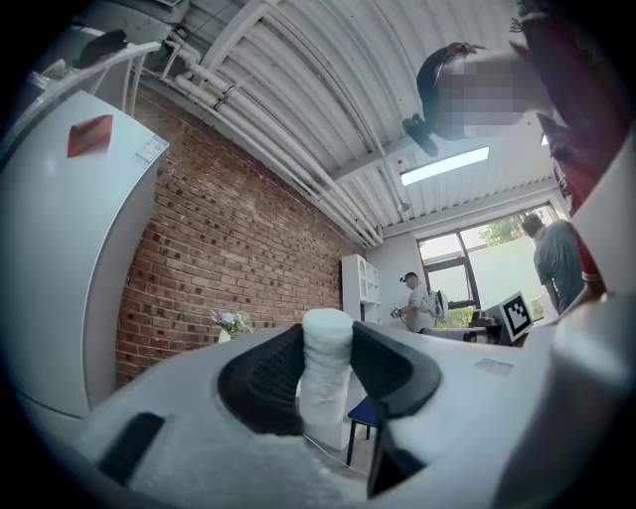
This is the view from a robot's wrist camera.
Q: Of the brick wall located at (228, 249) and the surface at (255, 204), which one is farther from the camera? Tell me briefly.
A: The surface at (255, 204) is the farther one.
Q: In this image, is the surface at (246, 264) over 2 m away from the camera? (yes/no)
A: No
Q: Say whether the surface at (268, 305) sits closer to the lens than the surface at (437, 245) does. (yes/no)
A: Yes
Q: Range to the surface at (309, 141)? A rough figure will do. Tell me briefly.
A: The camera is 1.5 m from the surface at (309, 141).
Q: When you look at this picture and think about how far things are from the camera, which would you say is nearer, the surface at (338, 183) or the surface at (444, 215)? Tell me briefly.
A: The surface at (338, 183) is closest.
